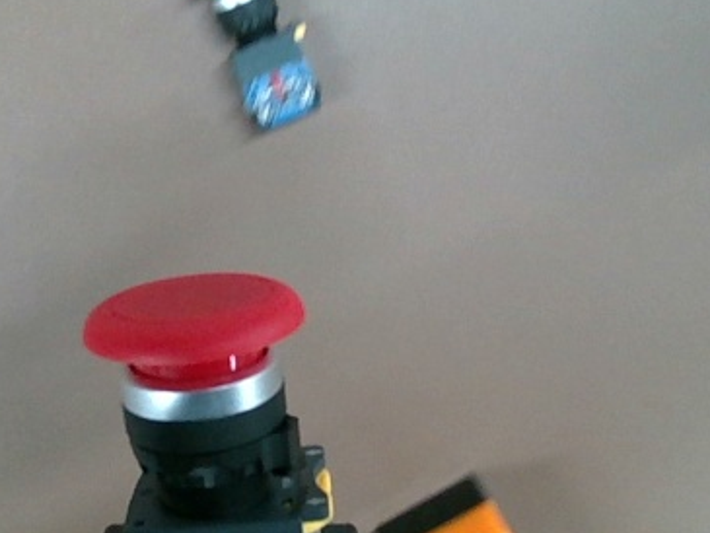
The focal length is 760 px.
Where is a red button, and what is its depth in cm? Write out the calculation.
Location: (189, 333)
Edge pixels: (91, 348), (304, 315)
Size in the image = √((304 − 91)² + (348 − 315)²) = 216 px
True size ≈ 4.0 cm
Depth = focal length × true size ÷ size in the image = 760 × 4.0 ÷ 216 = 14.1 cm
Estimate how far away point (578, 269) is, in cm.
41.6
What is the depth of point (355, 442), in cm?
44.6
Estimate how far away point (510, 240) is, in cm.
41.0
